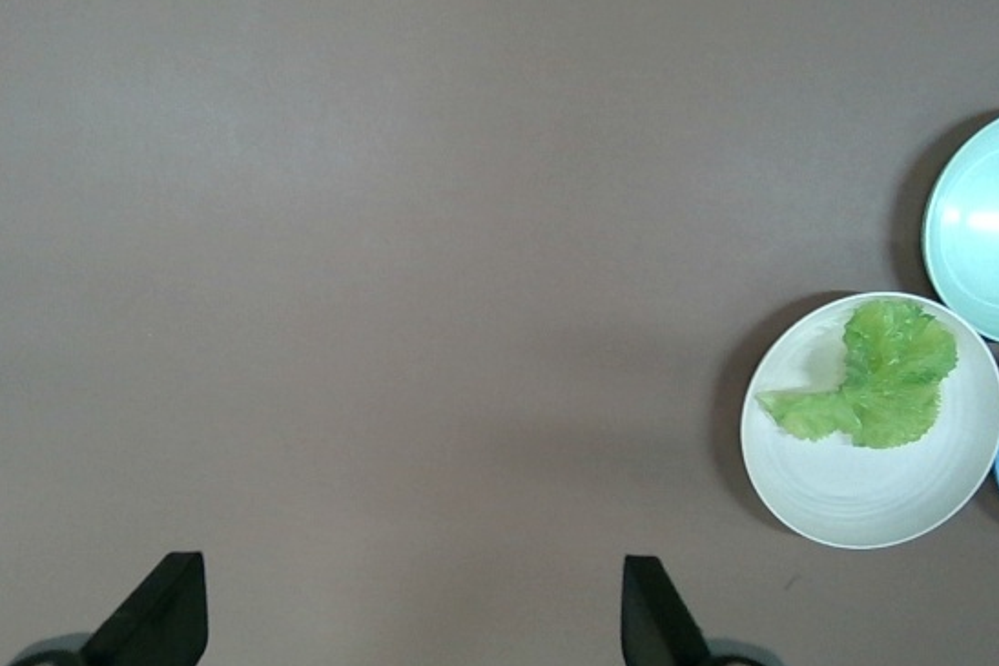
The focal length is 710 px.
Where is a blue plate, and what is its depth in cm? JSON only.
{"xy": [981, 212], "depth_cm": 59.0}
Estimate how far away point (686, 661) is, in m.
0.114
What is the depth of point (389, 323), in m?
0.607
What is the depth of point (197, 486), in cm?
62.7
